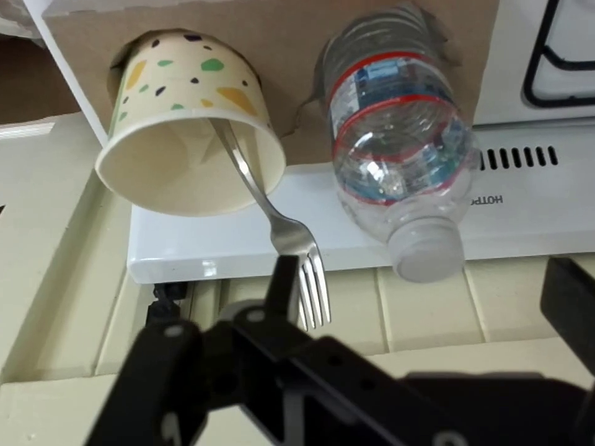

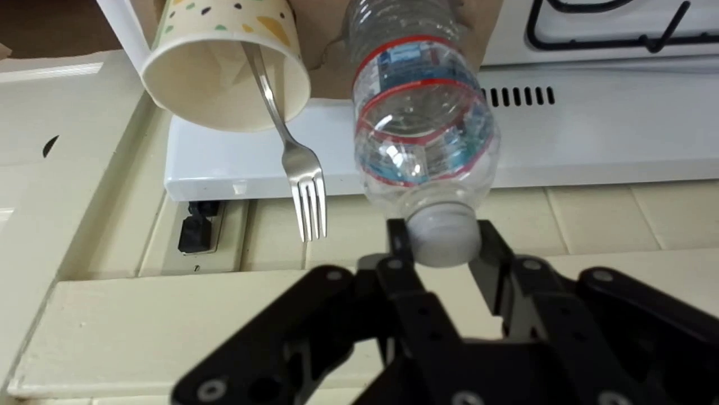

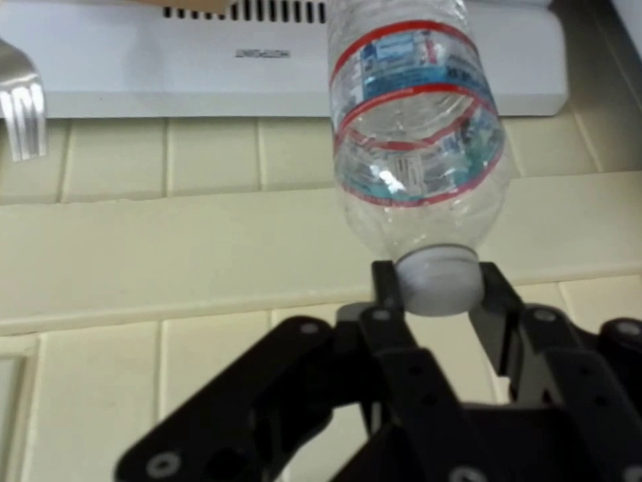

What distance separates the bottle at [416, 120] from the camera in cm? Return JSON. {"value_cm": 16.6}
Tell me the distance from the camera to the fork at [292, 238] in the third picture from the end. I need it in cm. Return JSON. {"value_cm": 25.9}
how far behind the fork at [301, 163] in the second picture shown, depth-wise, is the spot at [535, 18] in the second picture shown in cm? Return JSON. {"value_cm": 11.6}
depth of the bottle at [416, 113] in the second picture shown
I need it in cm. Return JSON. {"value_cm": 16.9}
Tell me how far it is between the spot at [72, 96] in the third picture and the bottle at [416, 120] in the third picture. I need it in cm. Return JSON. {"value_cm": 34.1}
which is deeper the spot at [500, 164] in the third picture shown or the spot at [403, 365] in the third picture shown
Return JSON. {"value": "spot at [500, 164] in the third picture shown"}
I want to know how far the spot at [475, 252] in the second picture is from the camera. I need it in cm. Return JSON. {"value_cm": 15.7}
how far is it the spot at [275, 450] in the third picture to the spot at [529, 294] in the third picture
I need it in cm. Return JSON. {"value_cm": 35.3}
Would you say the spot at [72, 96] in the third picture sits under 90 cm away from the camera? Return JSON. {"value": true}
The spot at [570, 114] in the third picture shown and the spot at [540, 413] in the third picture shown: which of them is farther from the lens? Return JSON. {"value": "spot at [570, 114] in the third picture shown"}
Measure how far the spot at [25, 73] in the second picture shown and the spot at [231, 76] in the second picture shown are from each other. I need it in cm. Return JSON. {"value_cm": 72.9}
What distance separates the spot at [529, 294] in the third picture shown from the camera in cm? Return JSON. {"value_cm": 40.4}
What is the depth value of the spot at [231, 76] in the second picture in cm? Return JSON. {"value_cm": 27.6}
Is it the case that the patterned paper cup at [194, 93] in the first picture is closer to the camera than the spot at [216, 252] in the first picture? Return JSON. {"value": true}
